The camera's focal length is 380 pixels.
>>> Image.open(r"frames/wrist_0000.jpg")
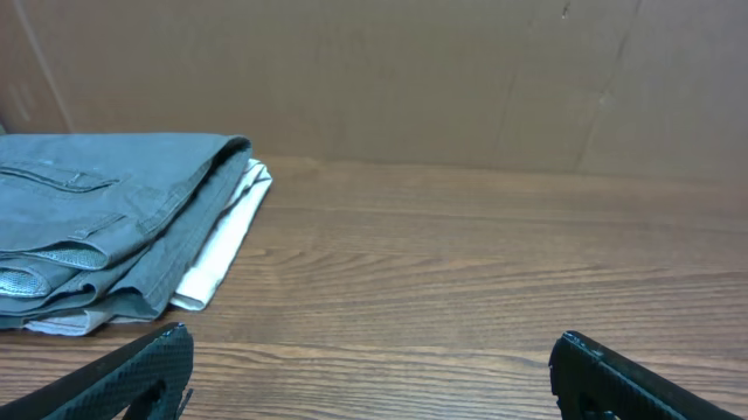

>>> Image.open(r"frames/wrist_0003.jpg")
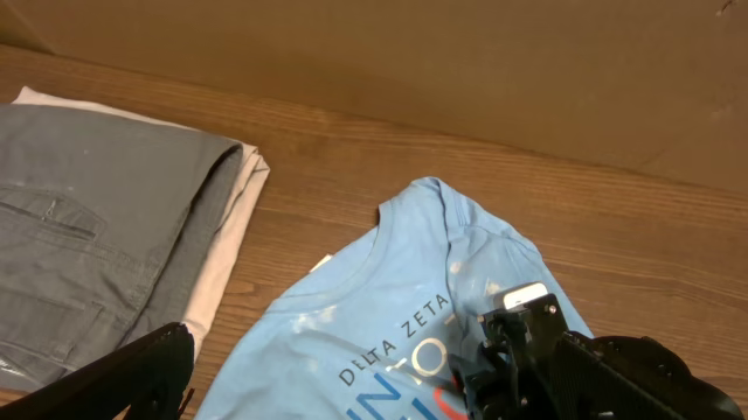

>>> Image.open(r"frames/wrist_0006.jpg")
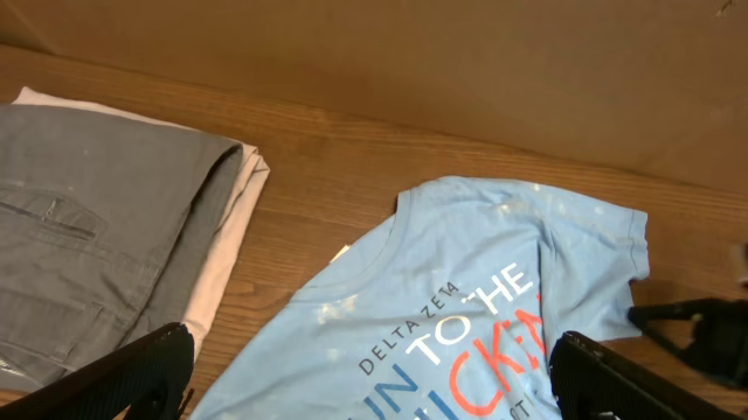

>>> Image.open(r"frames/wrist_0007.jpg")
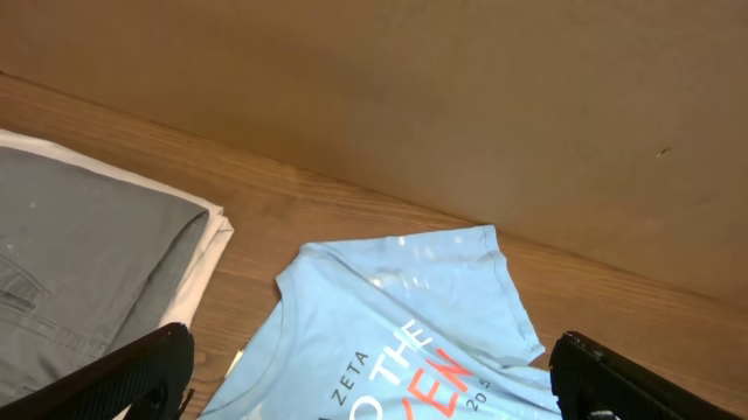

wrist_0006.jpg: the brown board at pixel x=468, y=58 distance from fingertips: 37.7 centimetres.
